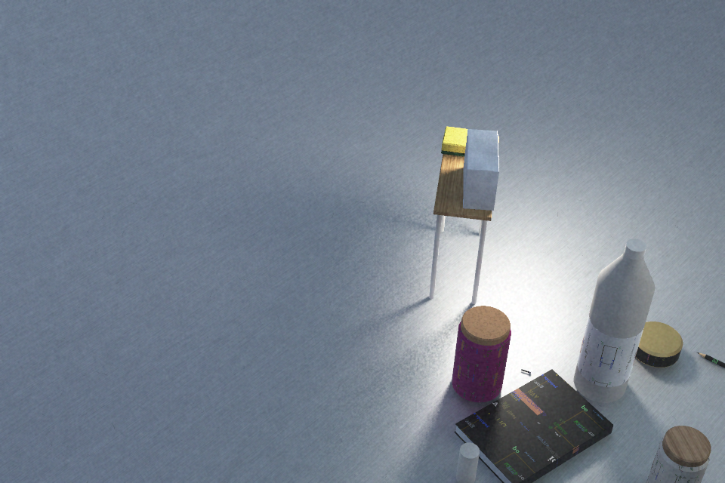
Along the viewing direction, how far away is point x=288, y=160?
a. 1.2 m b. 2.2 m
b
Tell me how far into the scene the box at x=480, y=170 sits, measured from the camera.
a. 3.3 m b. 1.7 m c. 0.8 m
b
what is distance of the bottle at x=615, y=325 to the camera
a. 1.6 m b. 0.4 m c. 0.8 m
a
Is the can at x=659, y=345 or point x=495, y=75 the nearer one?
a. the can at x=659, y=345 b. point x=495, y=75
a
How far off is the cylinder at x=467, y=463 from whoever took this picture?
a. 0.5 m b. 1.5 m c. 2.8 m d. 0.8 m
b
I want to know how far point x=370, y=347 is from the camera.
a. 2.6 m b. 1.8 m
b
